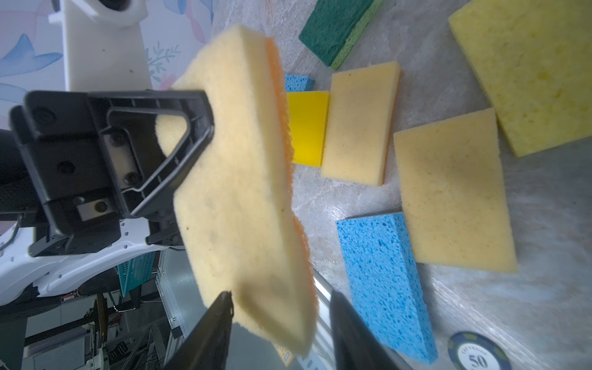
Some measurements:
<question>Would advancing the gripper 4 centimetres along its pointing direction carry the fingertips beyond the point level with the blue sponge located at <387, 294>? (yes/no)</question>
<answer>no</answer>
<question>Tell me which way the blue sponge located at <387, 294> should move sideways to be centred in the frame.</question>
<answer>left</answer>
<question>Does moving the gripper forward 50 centimetres result in the fingertips stopping short of the yellow sponge located at <307, 103>? (yes/no)</question>
<answer>no</answer>
<question>is the yellow sponge located at <307, 103> left of your jaws? (yes/no)</question>
<answer>no</answer>
